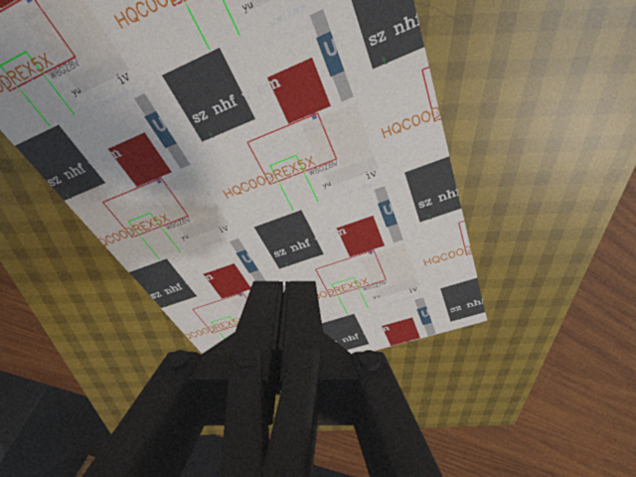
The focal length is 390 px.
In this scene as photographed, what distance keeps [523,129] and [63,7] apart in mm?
162

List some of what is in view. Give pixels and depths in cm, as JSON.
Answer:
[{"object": "book", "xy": [248, 155], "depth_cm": 14.4}]

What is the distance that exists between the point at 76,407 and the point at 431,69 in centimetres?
223.5

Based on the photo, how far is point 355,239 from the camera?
0.167 m

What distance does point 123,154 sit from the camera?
0.143 metres

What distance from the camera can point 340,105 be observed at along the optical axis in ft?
0.440

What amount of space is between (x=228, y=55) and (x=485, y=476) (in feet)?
1.199

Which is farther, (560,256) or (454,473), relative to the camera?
(454,473)

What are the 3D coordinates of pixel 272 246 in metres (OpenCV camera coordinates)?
(-0.019, 0.004, 0.168)

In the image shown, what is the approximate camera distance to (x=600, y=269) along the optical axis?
0.197 m

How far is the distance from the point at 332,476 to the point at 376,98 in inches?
101.01

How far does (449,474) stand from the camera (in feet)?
1.056

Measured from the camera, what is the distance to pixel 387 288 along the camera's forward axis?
0.183 m

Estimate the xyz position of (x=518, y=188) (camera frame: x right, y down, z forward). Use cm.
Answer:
(8.5, -2.1, 16.7)

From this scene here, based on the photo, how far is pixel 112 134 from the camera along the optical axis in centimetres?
13.9

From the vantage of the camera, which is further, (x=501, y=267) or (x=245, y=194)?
(x=501, y=267)

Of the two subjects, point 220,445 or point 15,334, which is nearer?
point 15,334

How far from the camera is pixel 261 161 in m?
0.145
